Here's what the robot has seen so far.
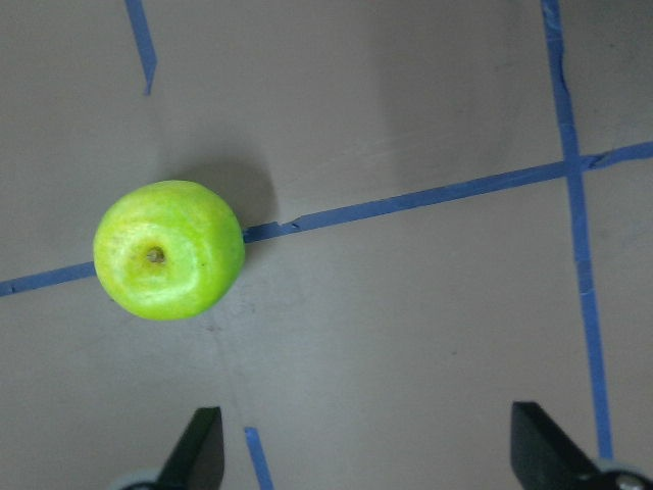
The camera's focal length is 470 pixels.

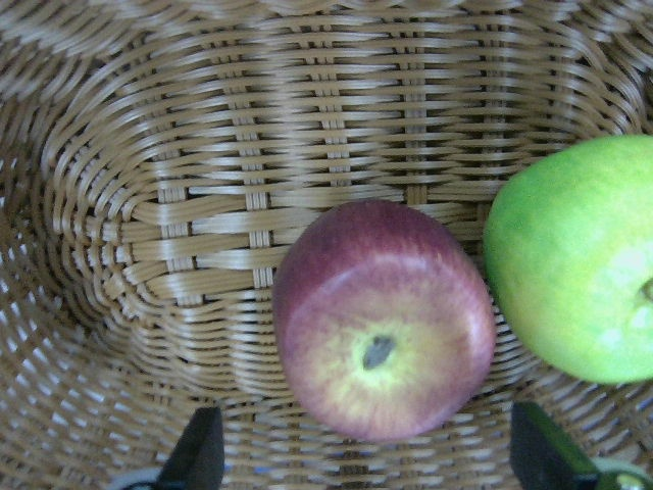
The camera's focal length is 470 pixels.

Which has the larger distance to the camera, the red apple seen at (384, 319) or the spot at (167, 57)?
the spot at (167, 57)
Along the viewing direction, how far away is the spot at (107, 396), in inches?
8.1 inches
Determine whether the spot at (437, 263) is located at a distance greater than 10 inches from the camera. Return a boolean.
false
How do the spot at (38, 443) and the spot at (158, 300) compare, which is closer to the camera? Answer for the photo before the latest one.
the spot at (158, 300)
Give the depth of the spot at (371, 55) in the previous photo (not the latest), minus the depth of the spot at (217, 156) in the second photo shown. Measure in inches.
4.0 inches
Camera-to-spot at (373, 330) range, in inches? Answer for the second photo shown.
5.5 inches
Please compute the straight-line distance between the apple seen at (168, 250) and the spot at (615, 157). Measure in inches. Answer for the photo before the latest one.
10.7 inches
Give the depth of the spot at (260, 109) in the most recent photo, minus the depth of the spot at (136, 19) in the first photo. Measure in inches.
-4.2 inches
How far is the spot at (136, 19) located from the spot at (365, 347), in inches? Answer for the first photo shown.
10.0 inches
